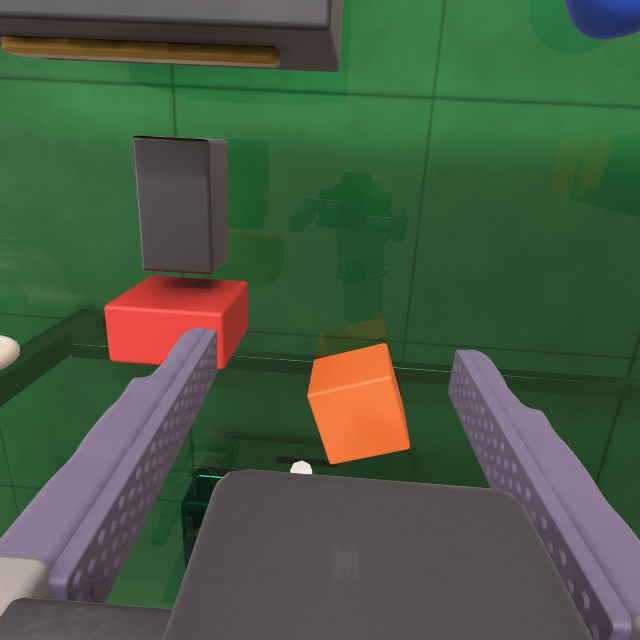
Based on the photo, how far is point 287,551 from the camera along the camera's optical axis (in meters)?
0.04

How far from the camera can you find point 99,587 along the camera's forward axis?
0.08 m

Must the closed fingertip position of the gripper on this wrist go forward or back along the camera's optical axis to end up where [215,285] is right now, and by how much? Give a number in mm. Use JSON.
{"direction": "forward", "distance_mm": 82}

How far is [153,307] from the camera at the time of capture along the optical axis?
214mm

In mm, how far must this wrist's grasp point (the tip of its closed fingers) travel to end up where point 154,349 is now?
95

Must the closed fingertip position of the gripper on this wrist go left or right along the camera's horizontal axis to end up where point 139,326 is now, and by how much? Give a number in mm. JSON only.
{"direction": "left", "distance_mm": 86}

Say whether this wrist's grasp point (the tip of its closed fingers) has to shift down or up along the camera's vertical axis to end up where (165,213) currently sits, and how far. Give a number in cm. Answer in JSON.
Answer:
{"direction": "up", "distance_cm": 6.2}

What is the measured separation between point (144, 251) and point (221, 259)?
0.119 feet

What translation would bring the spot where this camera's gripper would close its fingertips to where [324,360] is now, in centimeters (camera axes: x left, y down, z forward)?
(0.2, 1.2, 14.9)

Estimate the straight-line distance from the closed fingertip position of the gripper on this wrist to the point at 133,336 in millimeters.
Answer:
102

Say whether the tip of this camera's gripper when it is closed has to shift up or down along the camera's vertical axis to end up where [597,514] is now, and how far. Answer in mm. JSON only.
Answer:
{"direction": "down", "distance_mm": 23}

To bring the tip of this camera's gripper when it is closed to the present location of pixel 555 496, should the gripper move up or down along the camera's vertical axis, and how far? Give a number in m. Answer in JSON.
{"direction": "down", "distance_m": 0.021}

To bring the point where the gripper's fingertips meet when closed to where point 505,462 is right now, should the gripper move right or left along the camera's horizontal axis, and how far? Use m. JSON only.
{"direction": "right", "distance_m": 0.039}

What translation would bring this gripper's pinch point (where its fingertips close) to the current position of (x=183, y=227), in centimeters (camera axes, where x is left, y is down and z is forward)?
(6.7, -5.6, 5.2)

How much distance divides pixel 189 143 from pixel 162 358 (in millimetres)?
95

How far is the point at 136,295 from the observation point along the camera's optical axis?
0.23 m

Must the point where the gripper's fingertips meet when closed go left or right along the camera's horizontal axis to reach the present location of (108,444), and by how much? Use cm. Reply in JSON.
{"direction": "left", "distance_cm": 4.9}

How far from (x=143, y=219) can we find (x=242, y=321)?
0.228 ft

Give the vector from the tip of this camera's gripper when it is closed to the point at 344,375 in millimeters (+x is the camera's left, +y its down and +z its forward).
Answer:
(-10, 19, 120)

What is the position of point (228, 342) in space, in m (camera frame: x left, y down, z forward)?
(0.043, 0.010, 0.225)
